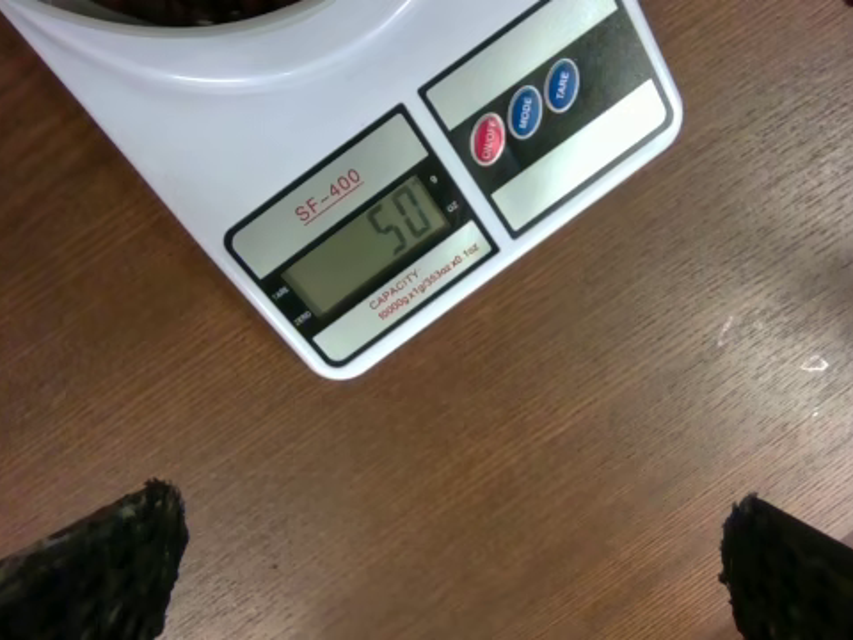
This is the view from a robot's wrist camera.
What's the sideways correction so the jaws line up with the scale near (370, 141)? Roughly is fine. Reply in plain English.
Looks like 1 inch to the left.
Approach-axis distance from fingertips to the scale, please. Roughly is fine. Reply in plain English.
That'd be 4 inches.
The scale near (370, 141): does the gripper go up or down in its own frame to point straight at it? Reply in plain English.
Shift up.
